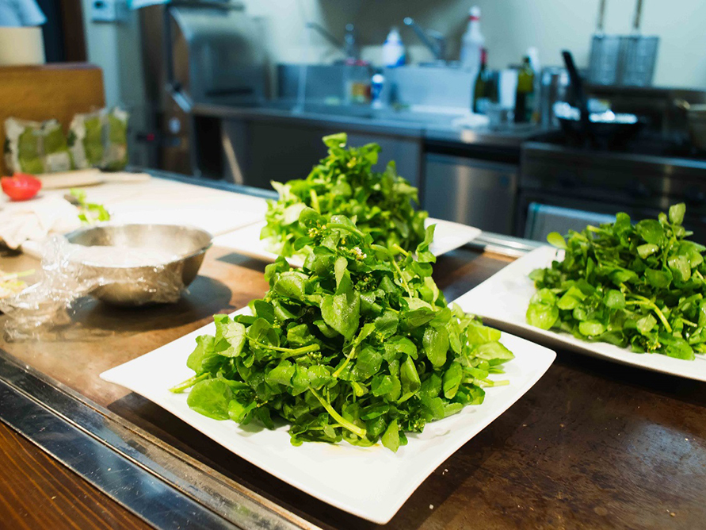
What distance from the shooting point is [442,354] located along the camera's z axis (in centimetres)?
68

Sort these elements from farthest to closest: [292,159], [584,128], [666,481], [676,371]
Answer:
1. [292,159]
2. [584,128]
3. [676,371]
4. [666,481]

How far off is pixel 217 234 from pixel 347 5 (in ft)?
11.4

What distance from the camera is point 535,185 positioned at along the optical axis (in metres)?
2.88

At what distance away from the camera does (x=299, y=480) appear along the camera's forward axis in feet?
1.98

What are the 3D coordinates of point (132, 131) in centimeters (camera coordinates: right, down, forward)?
(-158, -95, 450)

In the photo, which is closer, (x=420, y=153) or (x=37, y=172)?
(x=37, y=172)

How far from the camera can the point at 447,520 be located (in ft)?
2.01

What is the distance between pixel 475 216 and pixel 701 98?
3.85 ft

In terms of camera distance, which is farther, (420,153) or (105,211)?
(420,153)

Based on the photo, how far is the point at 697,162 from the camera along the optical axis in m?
2.51

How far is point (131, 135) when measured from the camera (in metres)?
4.49

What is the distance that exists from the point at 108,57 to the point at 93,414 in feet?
13.9

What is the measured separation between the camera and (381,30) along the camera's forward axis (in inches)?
168

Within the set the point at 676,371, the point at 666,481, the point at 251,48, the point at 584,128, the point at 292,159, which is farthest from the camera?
the point at 251,48

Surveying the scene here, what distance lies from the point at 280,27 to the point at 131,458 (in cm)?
438

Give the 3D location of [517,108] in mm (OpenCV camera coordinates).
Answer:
(863, -819, 3329)

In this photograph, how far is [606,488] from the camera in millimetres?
661

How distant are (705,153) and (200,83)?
9.83ft

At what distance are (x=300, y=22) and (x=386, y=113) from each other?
116cm

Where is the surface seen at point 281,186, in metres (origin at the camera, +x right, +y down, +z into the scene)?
(-0.14, -0.16, 1.27)

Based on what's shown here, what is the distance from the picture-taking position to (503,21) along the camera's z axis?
145 inches

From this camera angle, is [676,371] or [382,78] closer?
[676,371]
